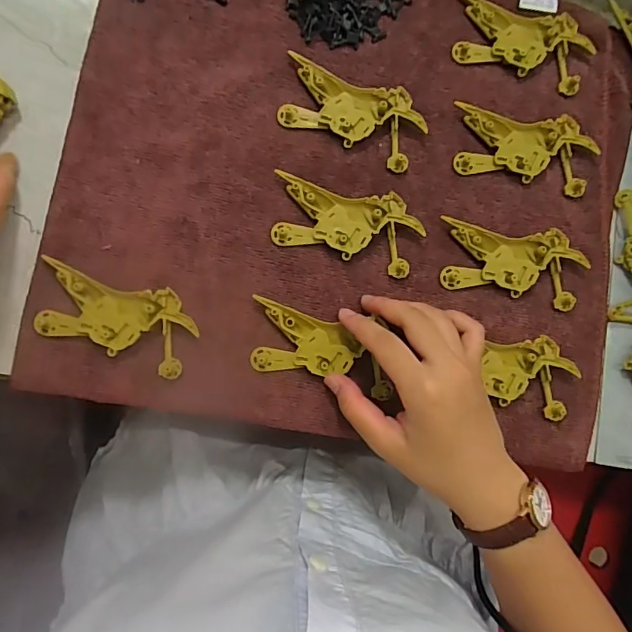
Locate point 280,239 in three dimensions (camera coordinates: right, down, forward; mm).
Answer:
(-24, -52, 329)

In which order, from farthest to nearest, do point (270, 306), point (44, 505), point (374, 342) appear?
1. point (44, 505)
2. point (270, 306)
3. point (374, 342)

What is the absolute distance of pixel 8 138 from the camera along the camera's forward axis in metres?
0.332

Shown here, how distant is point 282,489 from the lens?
0.364m

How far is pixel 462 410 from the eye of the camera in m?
0.267

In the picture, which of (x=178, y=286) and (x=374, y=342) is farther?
(x=178, y=286)

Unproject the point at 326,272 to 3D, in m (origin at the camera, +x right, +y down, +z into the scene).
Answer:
(0.007, -0.030, 0.328)

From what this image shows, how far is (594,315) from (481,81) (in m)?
0.190

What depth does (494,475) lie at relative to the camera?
280 millimetres

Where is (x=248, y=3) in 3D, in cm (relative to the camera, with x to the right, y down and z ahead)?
(-4.8, -22.3, 34.1)

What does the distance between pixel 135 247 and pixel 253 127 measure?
0.379ft

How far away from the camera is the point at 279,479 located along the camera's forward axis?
0.377 m

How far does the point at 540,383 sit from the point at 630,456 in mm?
91

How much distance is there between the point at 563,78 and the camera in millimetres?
348

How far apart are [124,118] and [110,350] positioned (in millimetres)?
158

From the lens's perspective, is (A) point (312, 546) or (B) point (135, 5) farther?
(B) point (135, 5)

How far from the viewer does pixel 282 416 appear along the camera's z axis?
1.039 feet

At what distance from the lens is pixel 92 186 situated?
325 millimetres

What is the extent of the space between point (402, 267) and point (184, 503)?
0.245m

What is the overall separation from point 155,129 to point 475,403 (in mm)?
275

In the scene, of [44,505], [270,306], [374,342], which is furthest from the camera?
[44,505]

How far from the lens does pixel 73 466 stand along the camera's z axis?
547 mm
